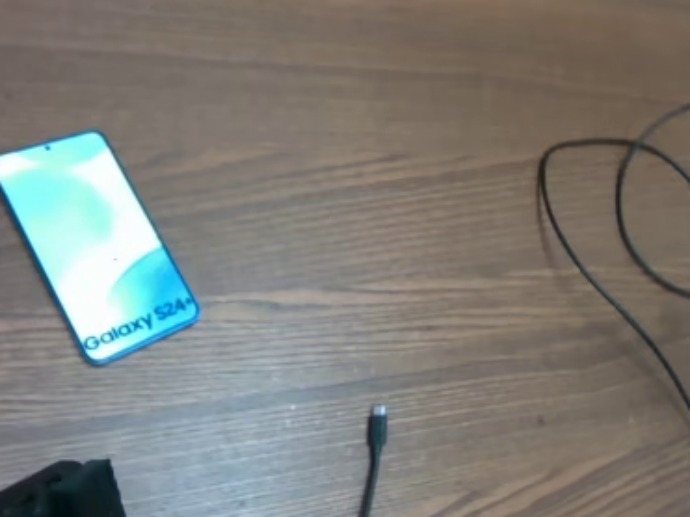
Query: For this image, determine the depth of point (372, 66). Measure in cm. A rough figure will do.
Result: Roughly 57 centimeters.
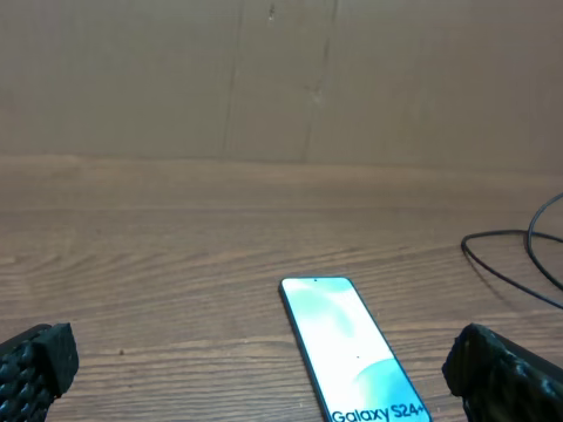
Query: For this image, determine the depth of point (108, 52). Measure in cm. A rough figure will do.
Result: Roughly 50 centimeters.
